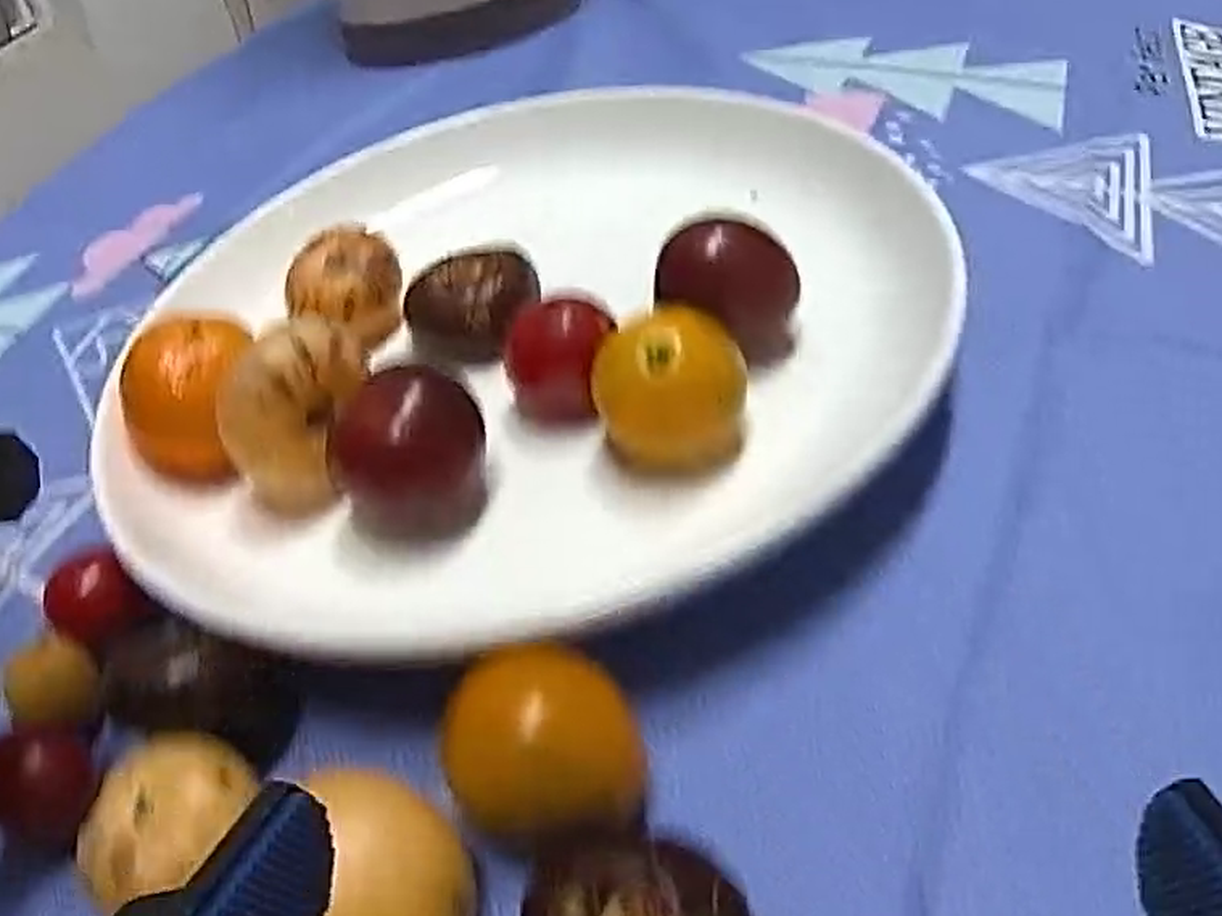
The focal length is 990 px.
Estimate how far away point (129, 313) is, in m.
0.36
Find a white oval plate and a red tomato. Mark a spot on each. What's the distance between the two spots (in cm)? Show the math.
White oval plate: at (590, 181), depth ≈ 35.3 cm
Red tomato: at (554, 340), depth ≈ 24.9 cm
Offset in the image plane ≈ 8.1 cm
Depth offset = 35.3 − 24.9 = 10.4 cm
Straight-line distance = √(offset in the image plane² + depth offset²) = √(8.1² + 10.4²) = 13.2 cm
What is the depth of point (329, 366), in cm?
23.2
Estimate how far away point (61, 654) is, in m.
0.21
